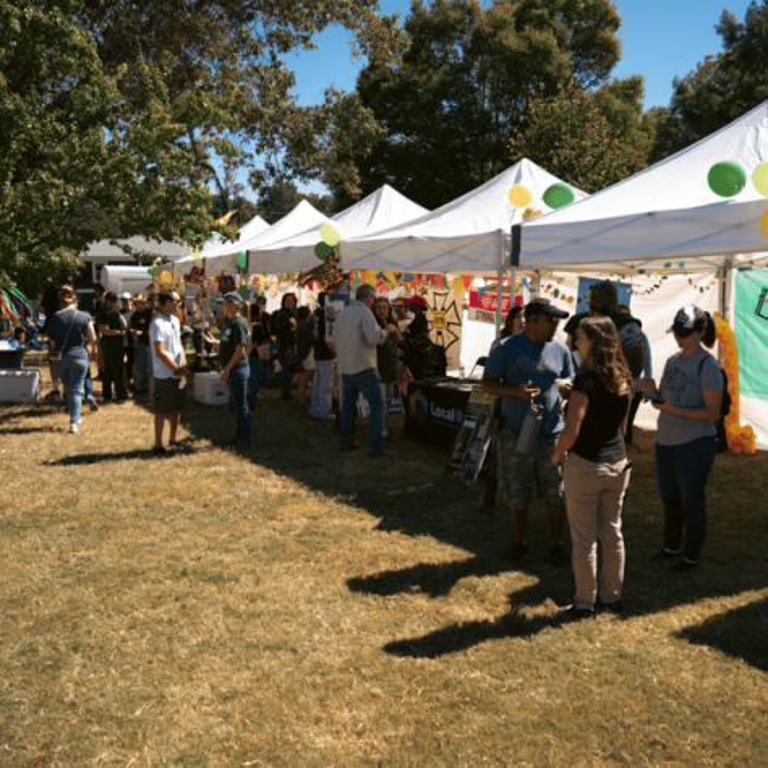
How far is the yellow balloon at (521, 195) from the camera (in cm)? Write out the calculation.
Edge pixels: (520, 183), (520, 207)
Actual span ≈ 26.9 cm
Span in the image = 207 - 183 = 24 px
Focal length ≈ 680 px
Depth = focal length × actual span / span in the image = 680 × 26.9 / 24 = 762.2 cm
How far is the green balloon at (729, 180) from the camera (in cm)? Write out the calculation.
Edge pixels: (707, 178), (746, 178)
Actual span ≈ 27.6 cm
Span in the image = 746 - 707 = 39 px
Depth = focal length × actual span / span in the image = 680 × 27.6 / 39 = 481.2 cm
